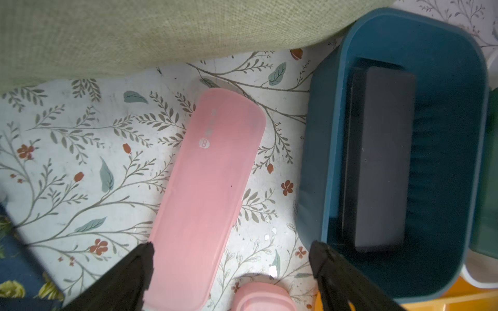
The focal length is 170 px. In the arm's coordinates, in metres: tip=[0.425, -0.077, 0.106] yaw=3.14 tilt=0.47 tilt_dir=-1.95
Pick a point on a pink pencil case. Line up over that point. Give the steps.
Pink pencil case: at (210, 189)
Going straight down, the gripper lands at: (220, 200)
Gap right in the image ≈ -0.012 m
Gap up in the image ≈ 0.012 m
Image right, in the arm's axes = (cos(yaw), sin(yaw)) = (cos(3.14), sin(3.14)) = (-1.000, 0.002)
Image up, in the arm's axes = (-sin(yaw), cos(yaw)) = (-0.002, -1.000)
Move = gap right · image right + gap up · image up = -0.012 · (-1.000, 0.002) + 0.012 · (-0.002, -1.000) = (0.012, -0.012) m
Goal = tip + move = (0.425, -0.077) + (0.012, -0.012) = (0.437, -0.089) m
Distance to move = √(0.012² + (-0.012)²) = 0.017 m
Lined up before the move (within 0.02 m)? 0.017 < 0.02, so yes
